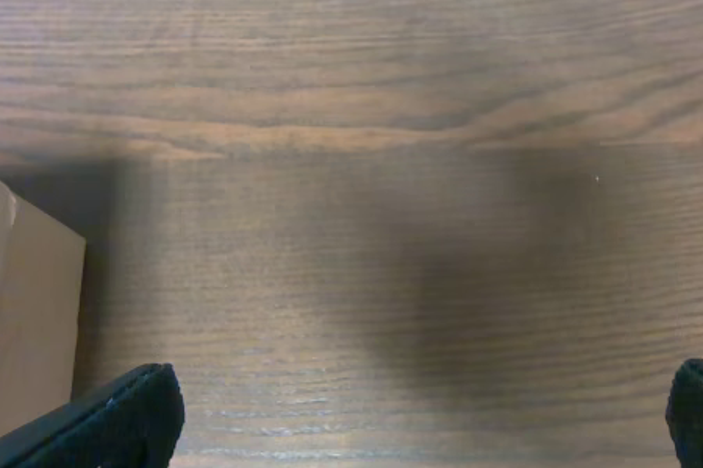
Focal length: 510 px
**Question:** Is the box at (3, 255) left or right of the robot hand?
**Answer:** left

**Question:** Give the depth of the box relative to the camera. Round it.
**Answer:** about 8 in

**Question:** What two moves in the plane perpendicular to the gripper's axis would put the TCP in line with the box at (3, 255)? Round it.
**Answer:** 6 in to the left and 1 in down

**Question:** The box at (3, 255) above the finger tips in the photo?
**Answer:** yes

